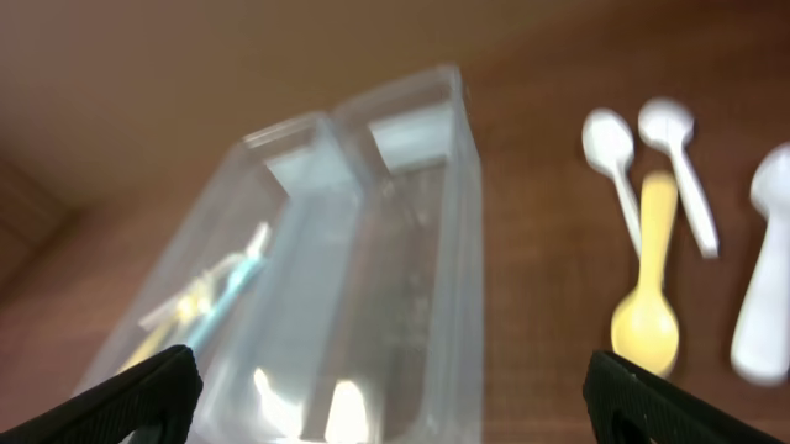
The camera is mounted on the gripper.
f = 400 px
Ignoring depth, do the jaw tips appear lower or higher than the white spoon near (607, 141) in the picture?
lower

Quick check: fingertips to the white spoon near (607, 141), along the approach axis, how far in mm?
260 mm

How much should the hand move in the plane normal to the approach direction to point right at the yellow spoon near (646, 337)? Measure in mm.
right by 145 mm and down by 84 mm

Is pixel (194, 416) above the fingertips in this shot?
no

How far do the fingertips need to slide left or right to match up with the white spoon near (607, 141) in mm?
right by 179 mm

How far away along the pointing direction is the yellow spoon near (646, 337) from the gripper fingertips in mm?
109 mm

